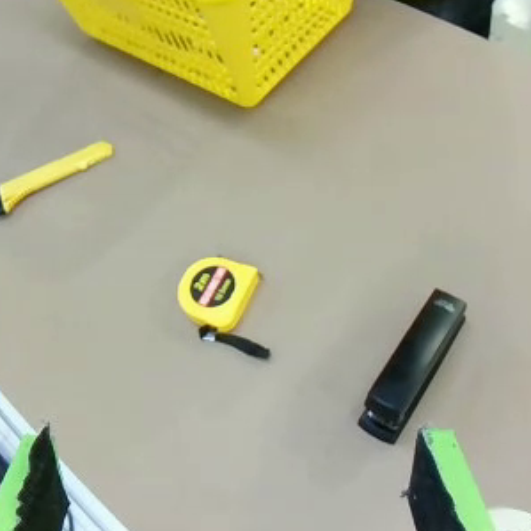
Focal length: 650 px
**Camera-to-stapler range in cm? No need to be exact. Digits only.**
44

**What's the span of the stapler along its longest direction in cm? No need to be exact. Digits only.**
12

